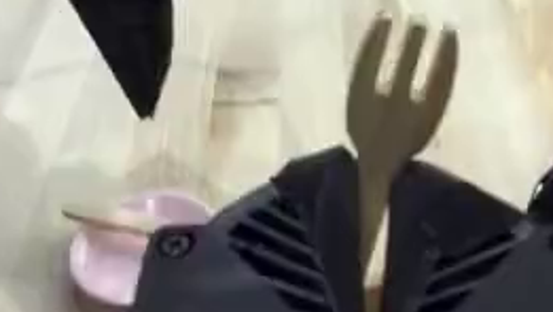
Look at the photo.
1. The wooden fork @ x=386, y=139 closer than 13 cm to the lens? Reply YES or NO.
NO
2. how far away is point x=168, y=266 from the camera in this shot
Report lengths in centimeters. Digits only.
13.9
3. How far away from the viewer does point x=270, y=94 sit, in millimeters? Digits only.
532
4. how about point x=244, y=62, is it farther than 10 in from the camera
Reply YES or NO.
YES
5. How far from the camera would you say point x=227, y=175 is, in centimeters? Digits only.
47.5
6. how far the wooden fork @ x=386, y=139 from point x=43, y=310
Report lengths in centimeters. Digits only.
27.7
